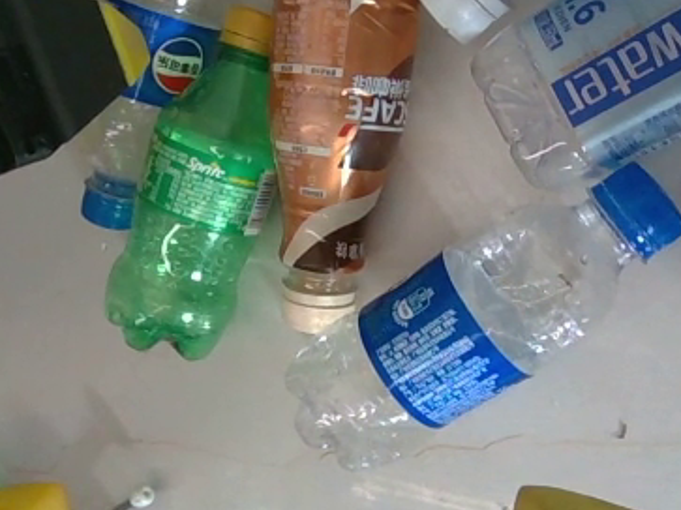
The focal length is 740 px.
Input: check: width of the small bottle @ <507, 297> < 30 millimeters? Reply YES or NO.
Output: NO
Input: length the small bottle @ <507, 297> please
[millimetres]
Output: 155 millimeters
Input: Which is nearer to us in this shot, the small bottle @ <507, 297> or the green bottle @ <207, 188>?
Output: The small bottle
Input: What's the depth of the yellow cap @ <244, 29> in this frame in millimetres?
Output: 317 millimeters
